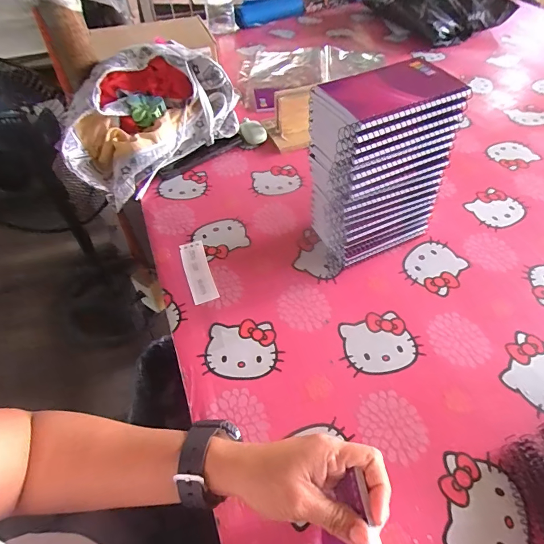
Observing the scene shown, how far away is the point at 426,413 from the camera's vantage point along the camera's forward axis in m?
0.37

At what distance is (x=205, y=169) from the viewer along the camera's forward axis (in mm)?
638

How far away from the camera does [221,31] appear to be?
1097 millimetres

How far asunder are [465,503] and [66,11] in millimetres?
775

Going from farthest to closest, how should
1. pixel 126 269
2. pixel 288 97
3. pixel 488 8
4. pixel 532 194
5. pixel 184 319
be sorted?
pixel 126 269
pixel 488 8
pixel 288 97
pixel 532 194
pixel 184 319

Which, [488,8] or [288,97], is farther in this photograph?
[488,8]

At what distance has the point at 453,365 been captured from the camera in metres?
0.40

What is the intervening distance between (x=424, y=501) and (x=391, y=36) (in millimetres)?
1066

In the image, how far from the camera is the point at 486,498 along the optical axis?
32.2 centimetres

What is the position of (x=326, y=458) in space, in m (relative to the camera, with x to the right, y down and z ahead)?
(0.039, 0.133, 0.265)

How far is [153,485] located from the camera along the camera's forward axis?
294 millimetres

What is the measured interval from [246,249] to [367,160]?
0.21 metres

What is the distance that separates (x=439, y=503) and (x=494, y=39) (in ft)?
3.56

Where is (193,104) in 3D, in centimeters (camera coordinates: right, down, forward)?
(-13.9, -29.5, 65.4)

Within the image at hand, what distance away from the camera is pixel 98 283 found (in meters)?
1.48

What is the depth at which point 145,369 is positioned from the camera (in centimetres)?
93.0

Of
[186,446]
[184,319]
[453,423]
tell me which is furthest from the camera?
[184,319]

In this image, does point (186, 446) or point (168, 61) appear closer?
point (186, 446)

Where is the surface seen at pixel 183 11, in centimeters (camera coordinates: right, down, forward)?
(-29.0, -85.6, 122.1)

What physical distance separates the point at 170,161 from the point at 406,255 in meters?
0.41

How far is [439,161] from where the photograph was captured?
421mm

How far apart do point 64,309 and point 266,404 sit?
1.32m

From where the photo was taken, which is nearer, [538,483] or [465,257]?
[538,483]
